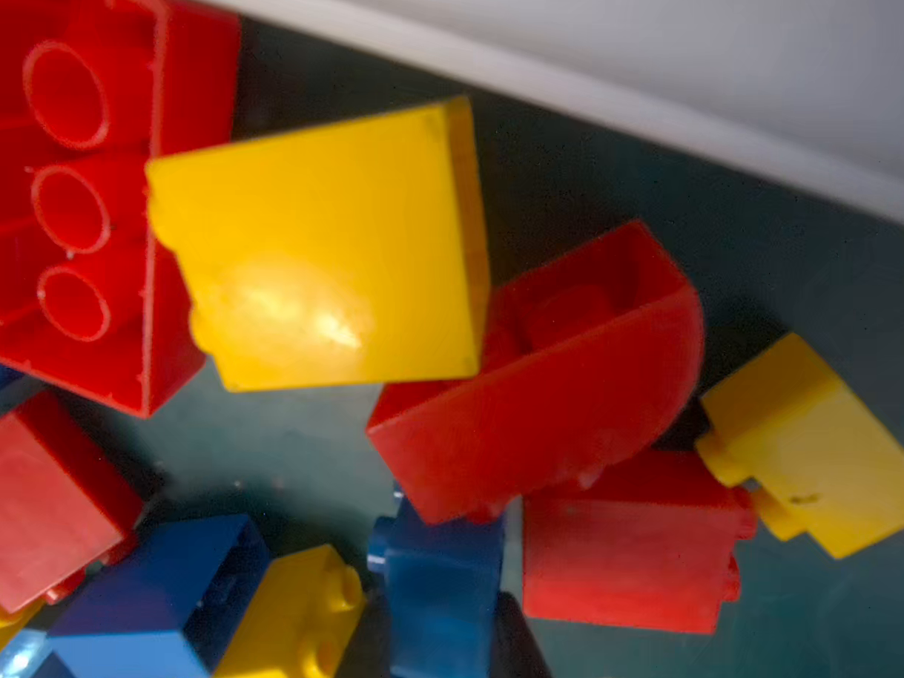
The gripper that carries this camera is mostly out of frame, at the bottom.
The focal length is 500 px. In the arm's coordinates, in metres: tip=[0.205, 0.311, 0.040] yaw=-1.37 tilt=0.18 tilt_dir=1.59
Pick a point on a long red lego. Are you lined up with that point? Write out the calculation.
Long red lego: at (630, 542)
Going straight down, the gripper lands at: (422, 631)
Error right in the picture ≈ 0.038 m
Error up in the picture ≈ 0.015 m
Picture right, in the arm's axes = (cos(yaw), sin(yaw)) = (cos(-1.37), sin(-1.37)) = (0.199, -0.980)
Picture up, in the arm's axes = (-sin(yaw), cos(yaw)) = (0.980, 0.199)
Move = error right × picture right + error up × picture up = 0.038 × (0.199, -0.980) + 0.015 × (0.980, 0.199) = (0.022, -0.034) m
New position = tip + move = (0.205, 0.311) + (0.022, -0.034) = (0.227, 0.277) m
Distance to move = √(0.022² + (-0.034)²) = 0.040 m
Lined up (within 0.02 m)? 0.040 ≥ 0.02, so no
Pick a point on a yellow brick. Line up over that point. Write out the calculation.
Yellow brick: at (324, 230)
Going straight down, the gripper lands at: (422, 631)
Error right in the picture ≈ -0.012 m
Error up in the picture ≈ 0.071 m
Picture right, in the arm's axes = (cos(yaw), sin(yaw)) = (cos(-1.37), sin(-1.37)) = (0.199, -0.980)
Picture up, in the arm's axes = (-sin(yaw), cos(yaw)) = (0.980, 0.199)
Move = error right × picture right + error up × picture up = -0.012 × (0.199, -0.980) + 0.071 × (0.980, 0.199) = (0.067, 0.026) m
New position = tip + move = (0.205, 0.311) + (0.067, 0.026) = (0.272, 0.337) m
Distance to move = √(0.067² + 0.026²) = 0.072 m
Lined up before the move (within 0.02 m)? 0.072 ≥ 0.02, so no
